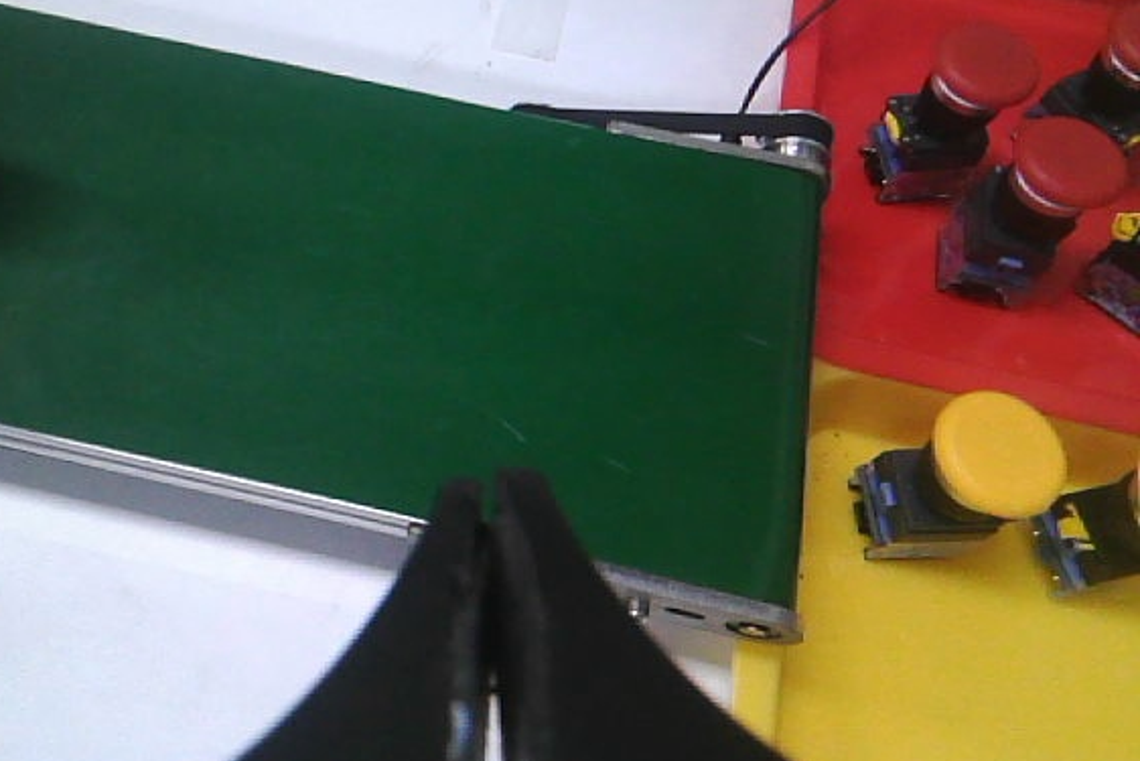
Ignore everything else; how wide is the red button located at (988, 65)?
35 mm
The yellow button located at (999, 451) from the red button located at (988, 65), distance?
147 mm
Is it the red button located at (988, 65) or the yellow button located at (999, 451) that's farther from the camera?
the red button
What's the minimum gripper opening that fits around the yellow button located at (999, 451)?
37 mm
